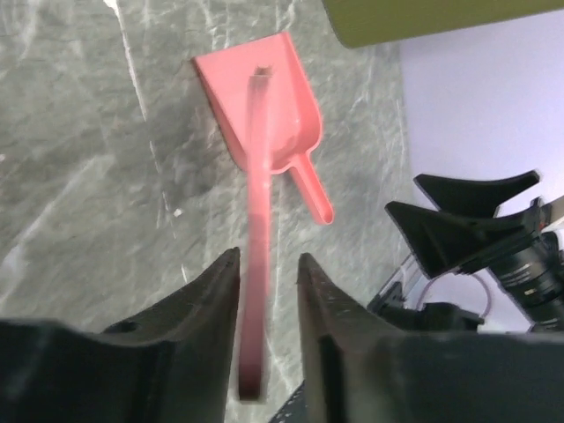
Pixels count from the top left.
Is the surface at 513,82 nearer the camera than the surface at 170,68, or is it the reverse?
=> the surface at 170,68
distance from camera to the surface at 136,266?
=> 11.2in
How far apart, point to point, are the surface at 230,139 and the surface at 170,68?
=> 3.2in
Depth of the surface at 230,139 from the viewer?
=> 14.1in
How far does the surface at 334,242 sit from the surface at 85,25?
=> 14.9in
